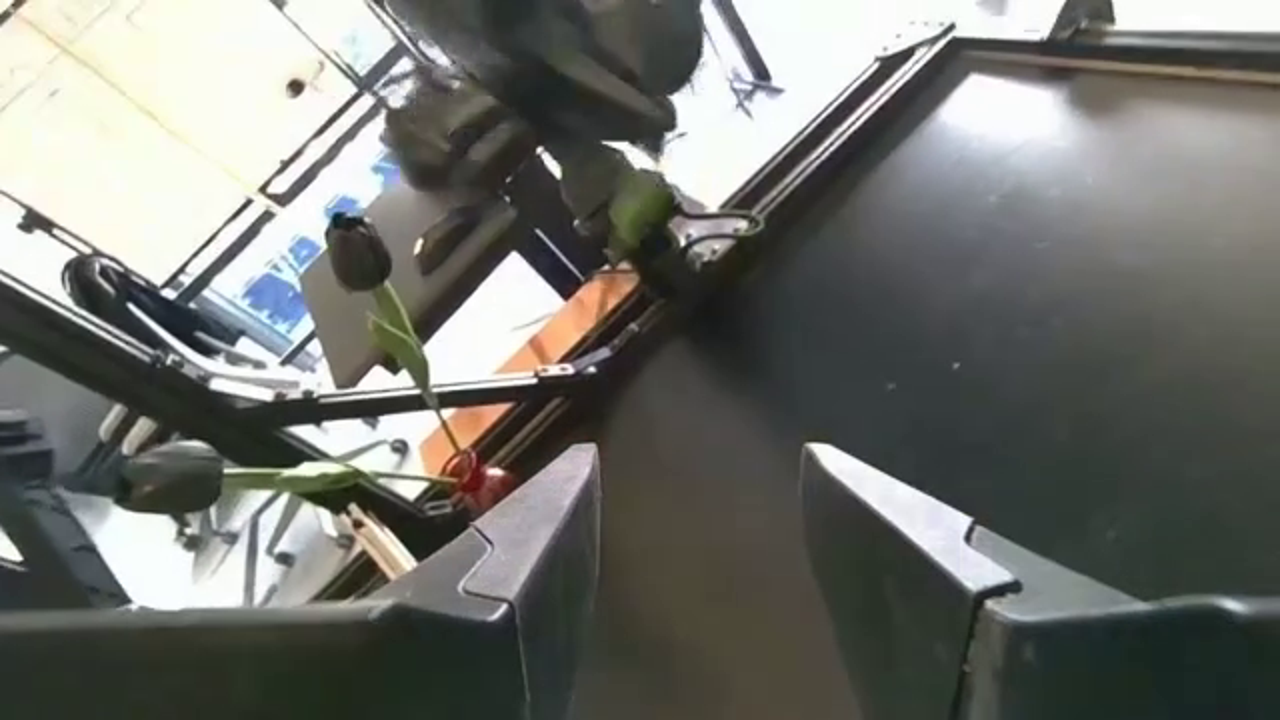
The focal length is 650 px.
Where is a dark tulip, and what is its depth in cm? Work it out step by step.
Pixel: (357, 251)
Endpoints: (336, 213), (373, 286)
Apparent span = sqrt((373 - 336)^2 + (286 - 213)^2) = 82 px
Physical span ≈ 4.6 cm
Distance = focal length * physical span / apparent span = 650 * 4.6 / 82 = 36.5 cm
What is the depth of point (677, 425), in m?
0.575
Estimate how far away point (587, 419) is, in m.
0.653
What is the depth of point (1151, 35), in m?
0.513
